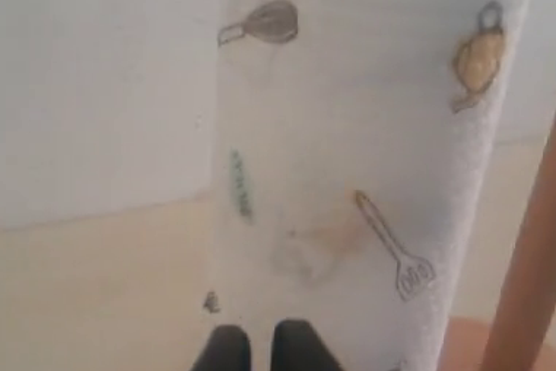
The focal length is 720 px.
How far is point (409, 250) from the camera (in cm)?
19.2
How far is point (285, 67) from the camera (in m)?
0.172
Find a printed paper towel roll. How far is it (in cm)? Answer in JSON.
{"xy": [368, 47], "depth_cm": 16.6}
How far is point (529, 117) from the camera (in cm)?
76.8
